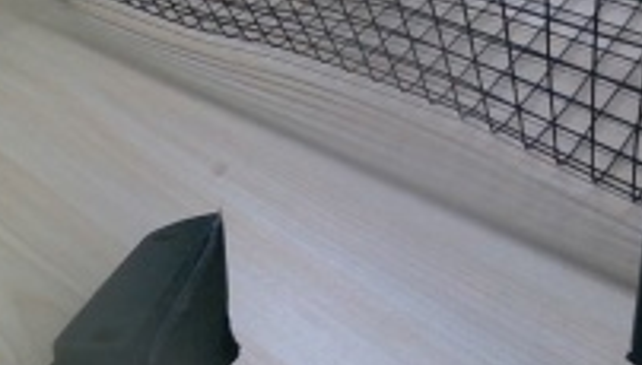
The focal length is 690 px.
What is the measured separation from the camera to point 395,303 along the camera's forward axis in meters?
0.197

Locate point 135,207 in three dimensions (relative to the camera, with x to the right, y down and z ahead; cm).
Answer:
(-6.7, 1.0, 25.7)

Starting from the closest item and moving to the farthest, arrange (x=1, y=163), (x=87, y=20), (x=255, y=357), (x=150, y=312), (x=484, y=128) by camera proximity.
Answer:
(x=150, y=312) → (x=255, y=357) → (x=484, y=128) → (x=1, y=163) → (x=87, y=20)

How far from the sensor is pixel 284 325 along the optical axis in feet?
0.671

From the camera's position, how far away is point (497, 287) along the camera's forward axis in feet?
0.625

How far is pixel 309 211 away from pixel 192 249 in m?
0.139

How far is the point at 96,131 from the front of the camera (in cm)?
29.4

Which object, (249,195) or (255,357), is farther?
(249,195)

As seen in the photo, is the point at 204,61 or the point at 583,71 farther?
the point at 204,61

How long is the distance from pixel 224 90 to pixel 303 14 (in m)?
0.052

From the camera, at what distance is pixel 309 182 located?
0.783ft

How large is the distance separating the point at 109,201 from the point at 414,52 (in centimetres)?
12.8

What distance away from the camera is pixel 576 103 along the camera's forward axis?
21.8cm

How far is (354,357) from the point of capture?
0.625ft

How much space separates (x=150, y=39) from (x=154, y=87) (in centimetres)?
3.7

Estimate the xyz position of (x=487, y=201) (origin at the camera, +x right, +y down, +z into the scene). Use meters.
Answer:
(0.052, 0.006, 0.210)

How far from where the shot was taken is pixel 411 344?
18.8cm

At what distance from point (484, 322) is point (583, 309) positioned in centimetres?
2.6

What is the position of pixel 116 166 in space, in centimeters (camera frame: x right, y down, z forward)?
(-7.9, -0.6, 27.6)

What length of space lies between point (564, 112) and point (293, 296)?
0.349 feet

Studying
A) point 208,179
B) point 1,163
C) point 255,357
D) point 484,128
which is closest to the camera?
point 255,357

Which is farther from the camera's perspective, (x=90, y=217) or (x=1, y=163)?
(x=1, y=163)

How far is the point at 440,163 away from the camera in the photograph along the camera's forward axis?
0.742 feet
